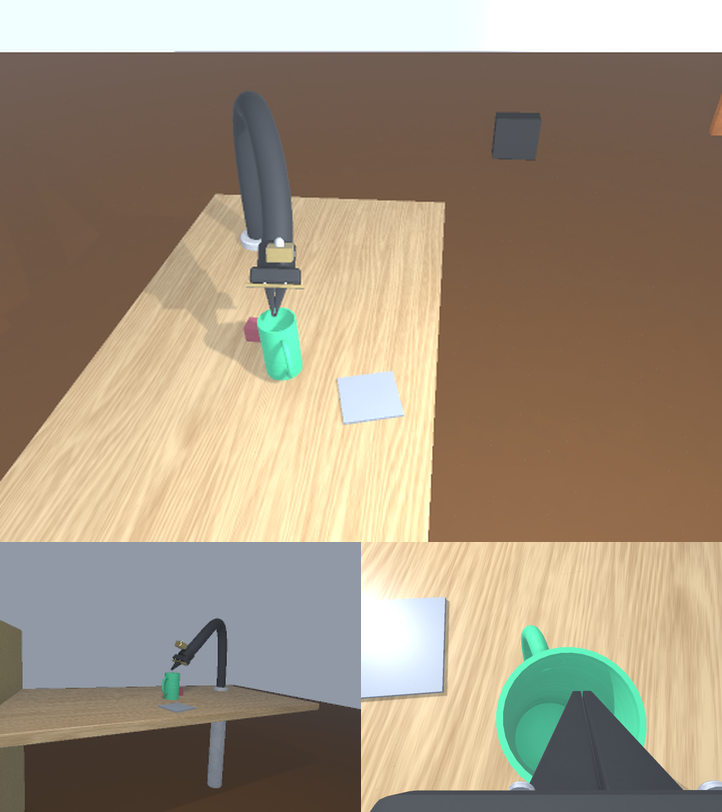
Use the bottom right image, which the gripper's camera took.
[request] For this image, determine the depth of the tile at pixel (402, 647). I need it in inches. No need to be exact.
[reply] 9
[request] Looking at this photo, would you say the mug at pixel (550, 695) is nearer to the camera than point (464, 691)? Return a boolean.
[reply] true
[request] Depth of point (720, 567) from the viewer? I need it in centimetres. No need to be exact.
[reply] 29
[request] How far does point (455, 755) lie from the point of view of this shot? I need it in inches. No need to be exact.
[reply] 8
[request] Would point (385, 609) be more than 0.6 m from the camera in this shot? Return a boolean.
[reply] false
